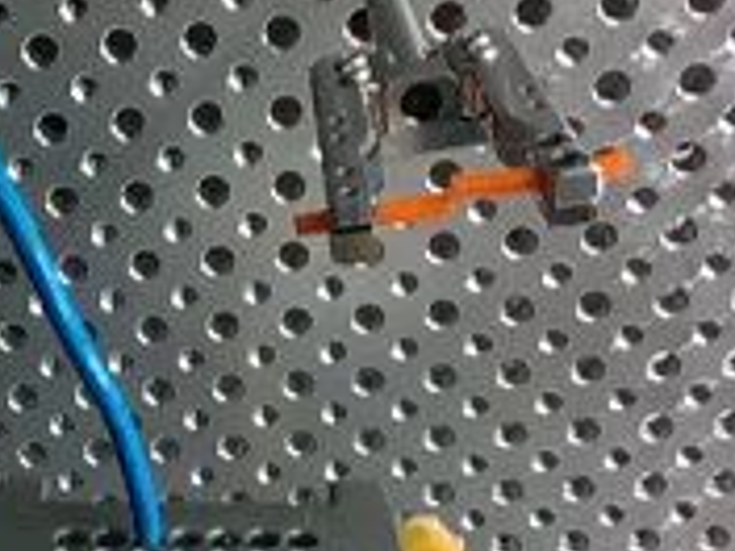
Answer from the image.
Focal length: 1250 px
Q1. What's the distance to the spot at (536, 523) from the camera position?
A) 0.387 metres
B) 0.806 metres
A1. A)

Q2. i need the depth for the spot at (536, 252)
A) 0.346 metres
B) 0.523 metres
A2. A)

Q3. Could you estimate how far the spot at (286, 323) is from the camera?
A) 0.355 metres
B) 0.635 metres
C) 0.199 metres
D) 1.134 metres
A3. A)

